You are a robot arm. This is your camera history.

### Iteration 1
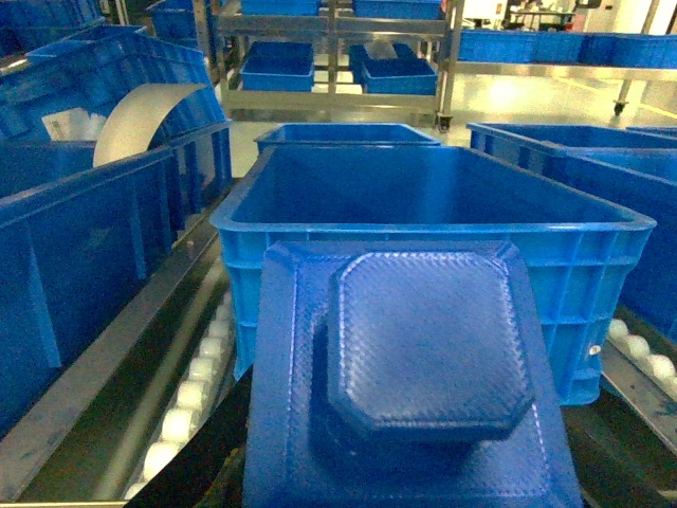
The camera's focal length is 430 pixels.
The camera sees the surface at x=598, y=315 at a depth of 0.329 metres.

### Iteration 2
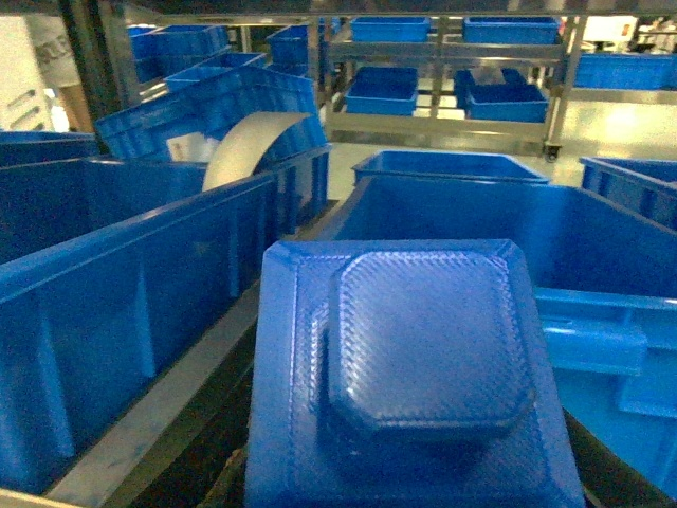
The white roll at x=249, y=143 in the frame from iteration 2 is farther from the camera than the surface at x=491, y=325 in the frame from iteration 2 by 0.573 metres.
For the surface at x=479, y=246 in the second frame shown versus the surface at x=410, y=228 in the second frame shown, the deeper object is the surface at x=410, y=228 in the second frame shown.
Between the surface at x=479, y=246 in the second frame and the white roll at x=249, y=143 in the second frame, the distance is 0.618 metres.
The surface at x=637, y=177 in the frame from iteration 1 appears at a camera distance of 0.498 metres.
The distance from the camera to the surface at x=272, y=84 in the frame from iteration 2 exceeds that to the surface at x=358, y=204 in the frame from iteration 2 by 0.293 metres.
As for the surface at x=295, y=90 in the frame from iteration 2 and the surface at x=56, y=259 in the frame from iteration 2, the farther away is the surface at x=295, y=90 in the frame from iteration 2.
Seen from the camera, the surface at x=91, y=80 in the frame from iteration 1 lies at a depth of 0.643 metres.
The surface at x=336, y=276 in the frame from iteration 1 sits 0.060 metres from the camera.
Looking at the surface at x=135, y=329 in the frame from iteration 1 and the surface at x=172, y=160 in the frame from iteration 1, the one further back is the surface at x=172, y=160 in the frame from iteration 1.
